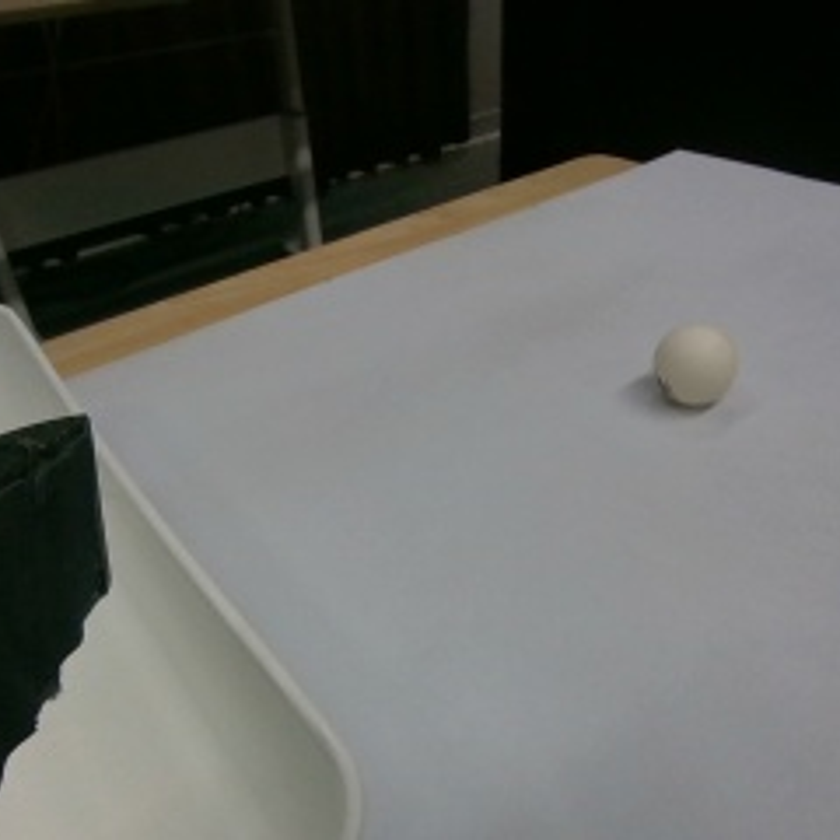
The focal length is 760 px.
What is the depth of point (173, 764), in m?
0.236
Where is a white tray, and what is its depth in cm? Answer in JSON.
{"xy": [180, 747], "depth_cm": 24.0}
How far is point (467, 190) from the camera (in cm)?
249.1
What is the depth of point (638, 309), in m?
0.466
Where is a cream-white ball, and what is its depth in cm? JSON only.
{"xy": [698, 358], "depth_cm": 36.0}
